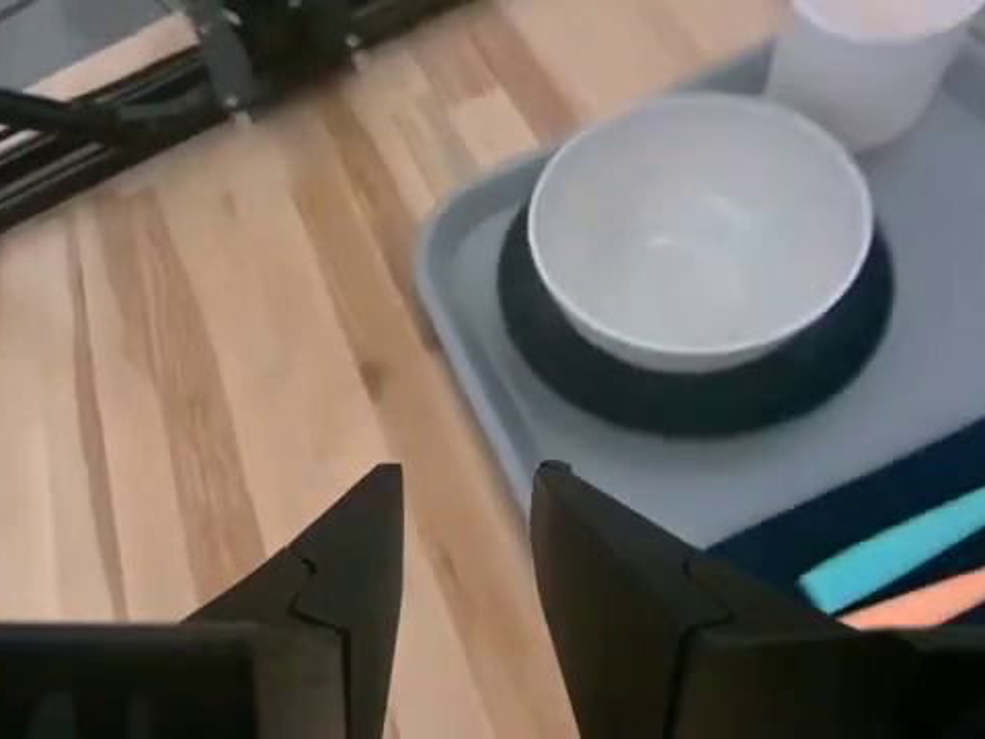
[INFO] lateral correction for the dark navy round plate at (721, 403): Right.
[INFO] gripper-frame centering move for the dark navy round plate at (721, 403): 14.2 cm right and 7.0 cm down.
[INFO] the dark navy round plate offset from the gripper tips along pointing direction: 19.6 cm.
